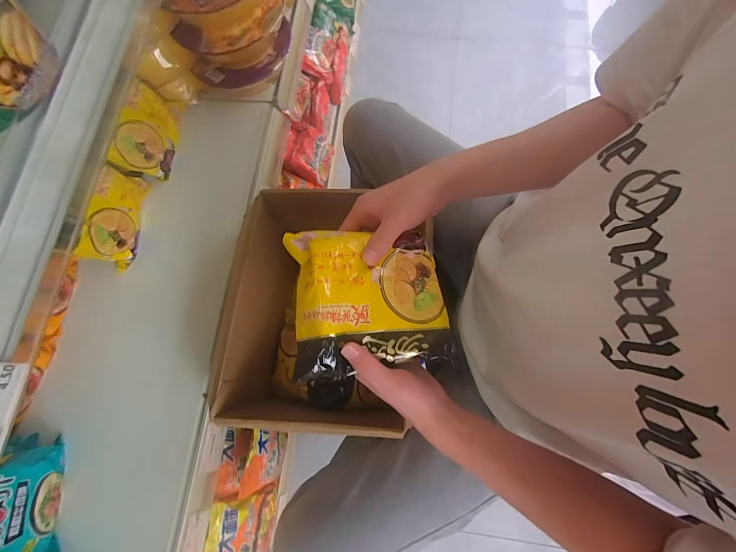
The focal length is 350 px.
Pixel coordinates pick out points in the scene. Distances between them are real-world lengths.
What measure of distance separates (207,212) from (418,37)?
1147 millimetres

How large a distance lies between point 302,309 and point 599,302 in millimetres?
226

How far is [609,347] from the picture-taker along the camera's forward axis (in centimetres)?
21.7

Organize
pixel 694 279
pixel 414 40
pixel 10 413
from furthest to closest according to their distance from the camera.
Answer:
pixel 414 40, pixel 10 413, pixel 694 279

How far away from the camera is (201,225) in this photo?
625mm

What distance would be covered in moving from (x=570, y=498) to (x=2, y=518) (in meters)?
0.645

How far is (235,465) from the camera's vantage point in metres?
0.748

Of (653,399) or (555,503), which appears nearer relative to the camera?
(653,399)

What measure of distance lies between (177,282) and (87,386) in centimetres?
20.6

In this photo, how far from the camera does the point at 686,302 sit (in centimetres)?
17.7

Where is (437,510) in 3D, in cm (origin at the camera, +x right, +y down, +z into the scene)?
(8.1, 27.3, 40.3)

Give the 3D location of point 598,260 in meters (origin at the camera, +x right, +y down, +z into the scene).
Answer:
(0.154, -0.010, 0.233)

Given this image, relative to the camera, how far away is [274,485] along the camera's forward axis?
32.44 inches

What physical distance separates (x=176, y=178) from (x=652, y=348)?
700 millimetres

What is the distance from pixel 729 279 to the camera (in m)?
0.159

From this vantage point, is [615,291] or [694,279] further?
[615,291]

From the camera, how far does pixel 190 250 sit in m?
0.610

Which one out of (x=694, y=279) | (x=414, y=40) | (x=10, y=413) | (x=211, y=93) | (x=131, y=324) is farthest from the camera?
(x=414, y=40)

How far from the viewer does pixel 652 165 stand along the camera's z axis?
0.203 m

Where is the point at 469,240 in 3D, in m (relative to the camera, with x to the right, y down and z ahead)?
(0.148, -0.053, 0.509)

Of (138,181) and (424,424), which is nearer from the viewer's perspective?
(424,424)

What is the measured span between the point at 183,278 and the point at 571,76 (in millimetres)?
1485

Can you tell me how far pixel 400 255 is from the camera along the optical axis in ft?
1.125
